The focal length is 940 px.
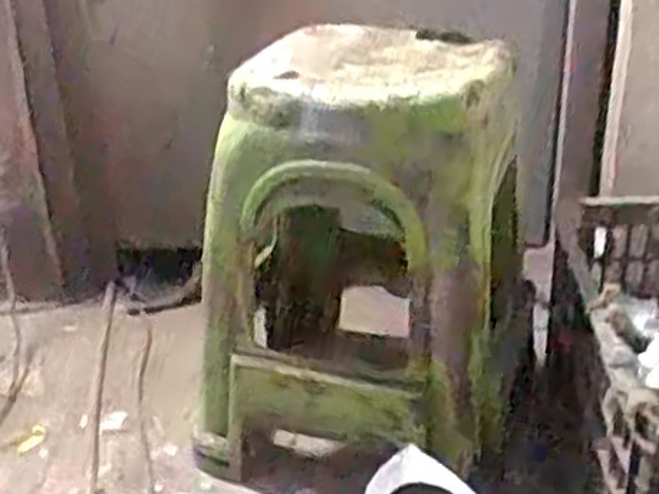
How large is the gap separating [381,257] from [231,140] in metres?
0.23

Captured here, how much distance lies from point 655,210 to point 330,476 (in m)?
0.57

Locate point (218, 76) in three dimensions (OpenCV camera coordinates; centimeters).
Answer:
(-17.2, -26.3, 147.1)

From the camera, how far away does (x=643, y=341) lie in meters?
1.15

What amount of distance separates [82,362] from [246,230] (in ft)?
1.64

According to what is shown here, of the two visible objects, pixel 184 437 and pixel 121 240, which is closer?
pixel 184 437

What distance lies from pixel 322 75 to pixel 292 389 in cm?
38.0

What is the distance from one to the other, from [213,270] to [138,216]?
0.47 metres

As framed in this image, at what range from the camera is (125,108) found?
1.55 metres

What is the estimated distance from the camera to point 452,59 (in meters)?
1.17

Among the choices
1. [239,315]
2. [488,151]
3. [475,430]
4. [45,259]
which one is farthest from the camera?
[45,259]

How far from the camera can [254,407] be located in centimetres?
121.1

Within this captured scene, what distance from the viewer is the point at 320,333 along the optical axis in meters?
1.31

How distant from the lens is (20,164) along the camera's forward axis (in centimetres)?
161.5

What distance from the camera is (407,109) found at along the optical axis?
1.01 metres

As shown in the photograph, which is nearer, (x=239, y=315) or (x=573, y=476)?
(x=573, y=476)

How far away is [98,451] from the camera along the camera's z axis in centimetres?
130.8

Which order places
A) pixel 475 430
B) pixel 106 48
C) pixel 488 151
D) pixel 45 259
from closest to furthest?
pixel 488 151
pixel 475 430
pixel 106 48
pixel 45 259

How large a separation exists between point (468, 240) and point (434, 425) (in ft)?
0.76

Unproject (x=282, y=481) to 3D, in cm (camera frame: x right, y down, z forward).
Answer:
(-6.2, 30.8, 122.5)

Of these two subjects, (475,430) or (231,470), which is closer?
(475,430)

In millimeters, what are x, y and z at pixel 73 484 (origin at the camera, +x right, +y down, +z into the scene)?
(-348, 324, 1245)

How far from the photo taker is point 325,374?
114.0 cm
